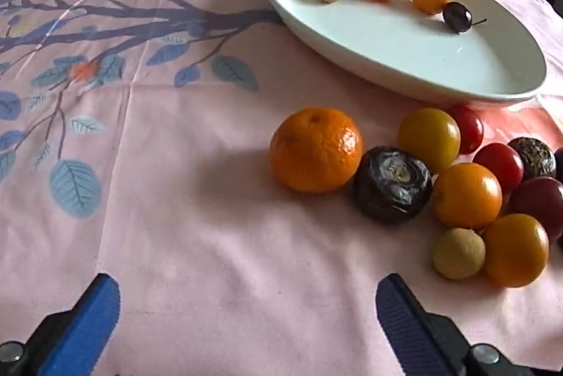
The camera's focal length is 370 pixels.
(1) Ignoring the half of the frame that the part of the white plate at [477, 64] is missing from, which half remains to look at, left or right?
1: left
2: right
Solution: 2: right
(2) With y pointing up, when moving the mouse from the big orange at [316, 150] to the dark cherry at [458, 17], is the vertical offset positive or negative?
1: negative
2: positive
Solution: 2: positive
(3) To blur out the dark cherry at [458, 17] for privacy, which half of the image should I blur, left or right?
1: left
2: right
Solution: 2: right
(4) A puck slides from the white plate at [477, 64] horizontally toward the left border of the image. Will it go over the image's central vertical line?
1: yes
2: no
Solution: 1: yes
(5) Which should a helper touch first if told to work through the objects from left to right in this photo, the dark cherry at [458, 17] or the big orange at [316, 150]?
1: the big orange
2: the dark cherry
Solution: 1: the big orange
